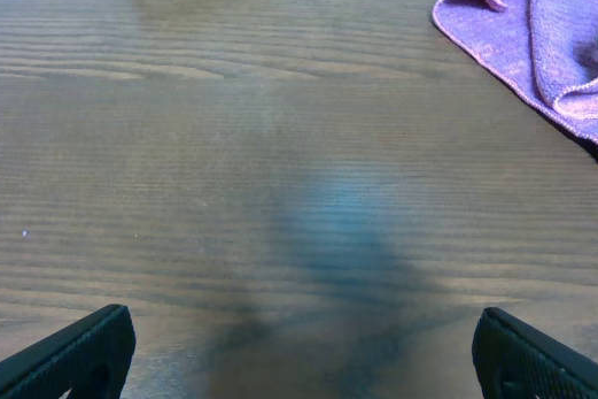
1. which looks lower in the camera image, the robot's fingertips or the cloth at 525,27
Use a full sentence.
The robot's fingertips are lower in the camera image.
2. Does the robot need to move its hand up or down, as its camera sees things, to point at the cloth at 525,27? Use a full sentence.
Pointing the TCP at the cloth at 525,27 means moving it in the image up.
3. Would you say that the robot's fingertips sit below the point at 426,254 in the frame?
Yes.
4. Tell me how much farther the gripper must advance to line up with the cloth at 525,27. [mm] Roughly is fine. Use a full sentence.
The forward offset of the cloth at 525,27 from the gripper's fingertips along the gripper's pointing direction is 286 millimeters.
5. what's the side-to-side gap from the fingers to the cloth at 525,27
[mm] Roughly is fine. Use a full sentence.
Measured sideways from the fingers, the position of the cloth at 525,27 is 198 millimeters to the right.
